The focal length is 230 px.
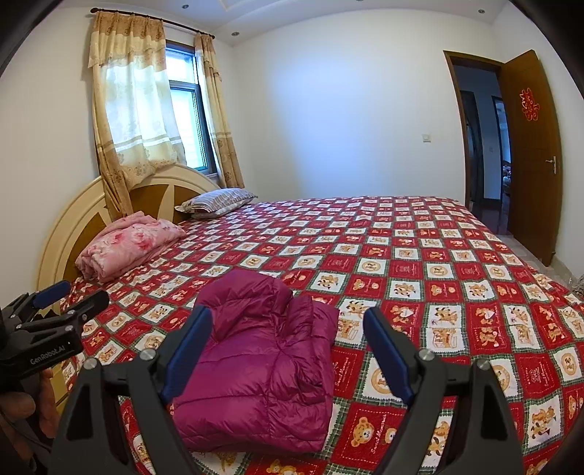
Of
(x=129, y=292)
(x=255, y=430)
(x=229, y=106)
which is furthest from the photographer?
(x=229, y=106)

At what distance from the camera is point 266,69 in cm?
198.0

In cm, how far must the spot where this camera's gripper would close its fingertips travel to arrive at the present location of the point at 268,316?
22.8

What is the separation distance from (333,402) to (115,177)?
1.542m

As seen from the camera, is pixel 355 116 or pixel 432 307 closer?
pixel 432 307

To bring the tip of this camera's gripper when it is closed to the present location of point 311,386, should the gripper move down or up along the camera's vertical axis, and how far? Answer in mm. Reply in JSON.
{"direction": "down", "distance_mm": 125}

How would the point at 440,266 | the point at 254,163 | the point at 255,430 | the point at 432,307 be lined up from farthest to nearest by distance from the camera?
the point at 254,163 → the point at 440,266 → the point at 432,307 → the point at 255,430

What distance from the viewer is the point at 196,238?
3.736 ft

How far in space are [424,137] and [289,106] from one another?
58.22 inches

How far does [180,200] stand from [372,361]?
1.738 metres

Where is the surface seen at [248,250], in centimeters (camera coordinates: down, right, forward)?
(0.2, -14.0, 84.0)

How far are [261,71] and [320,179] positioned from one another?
150.7cm

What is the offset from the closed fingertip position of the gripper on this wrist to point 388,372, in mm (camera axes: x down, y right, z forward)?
(19, 46, -46)

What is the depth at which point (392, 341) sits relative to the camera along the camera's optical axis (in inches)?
3.46

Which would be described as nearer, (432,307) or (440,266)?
(432,307)

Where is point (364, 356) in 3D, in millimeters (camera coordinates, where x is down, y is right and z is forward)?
(175, 130, 320)

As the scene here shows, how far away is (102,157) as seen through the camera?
94.7 centimetres

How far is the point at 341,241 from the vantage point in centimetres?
76.8

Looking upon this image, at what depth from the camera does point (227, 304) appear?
1.177 ft

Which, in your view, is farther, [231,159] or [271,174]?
[271,174]

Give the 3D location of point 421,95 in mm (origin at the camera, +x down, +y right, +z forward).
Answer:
(-1546, 1378, 1540)

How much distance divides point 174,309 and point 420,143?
241.0 centimetres

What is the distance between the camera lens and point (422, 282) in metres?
0.463

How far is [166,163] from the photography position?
4.711ft

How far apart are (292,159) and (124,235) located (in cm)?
194.5

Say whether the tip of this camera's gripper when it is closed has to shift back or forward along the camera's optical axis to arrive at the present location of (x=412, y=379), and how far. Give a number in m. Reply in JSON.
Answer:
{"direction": "back", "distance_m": 0.062}

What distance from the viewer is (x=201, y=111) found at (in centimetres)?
184.6
